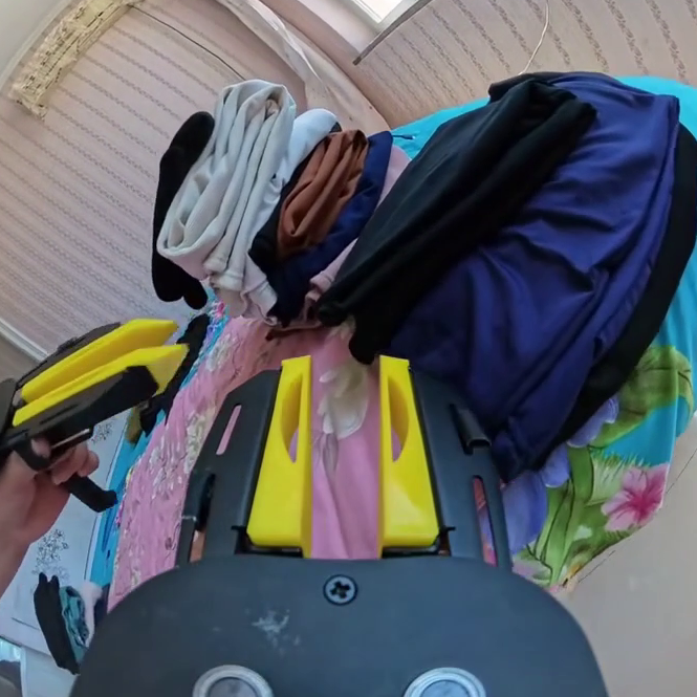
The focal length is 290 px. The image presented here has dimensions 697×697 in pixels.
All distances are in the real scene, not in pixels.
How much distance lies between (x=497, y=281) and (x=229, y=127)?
31.6 cm

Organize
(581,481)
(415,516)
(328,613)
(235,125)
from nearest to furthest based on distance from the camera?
(328,613) → (415,516) → (581,481) → (235,125)

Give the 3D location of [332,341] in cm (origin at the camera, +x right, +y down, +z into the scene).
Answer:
(-2.0, -0.9, 36.2)

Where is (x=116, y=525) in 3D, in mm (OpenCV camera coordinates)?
(-980, 744, 866)

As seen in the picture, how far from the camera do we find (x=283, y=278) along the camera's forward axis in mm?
327

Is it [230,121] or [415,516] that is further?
[230,121]

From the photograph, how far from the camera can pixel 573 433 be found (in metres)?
0.121

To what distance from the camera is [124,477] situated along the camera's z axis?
1109 millimetres

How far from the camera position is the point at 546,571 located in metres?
0.138

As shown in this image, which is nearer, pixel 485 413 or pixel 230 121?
pixel 485 413

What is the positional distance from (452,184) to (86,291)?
7.243 ft

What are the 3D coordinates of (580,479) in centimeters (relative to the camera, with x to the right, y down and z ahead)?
(14.2, 7.7, 13.5)

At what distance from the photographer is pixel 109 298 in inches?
60.23

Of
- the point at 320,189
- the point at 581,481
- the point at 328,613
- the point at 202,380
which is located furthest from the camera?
the point at 202,380

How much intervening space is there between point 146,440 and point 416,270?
1.312 metres

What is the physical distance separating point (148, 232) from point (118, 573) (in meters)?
1.703

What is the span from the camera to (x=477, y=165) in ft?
0.519

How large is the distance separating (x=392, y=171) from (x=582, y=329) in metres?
0.367

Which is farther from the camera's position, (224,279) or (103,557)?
(103,557)

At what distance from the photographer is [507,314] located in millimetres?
150

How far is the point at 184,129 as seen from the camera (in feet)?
0.758

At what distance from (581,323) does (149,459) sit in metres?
1.072

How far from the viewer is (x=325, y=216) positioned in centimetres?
34.2
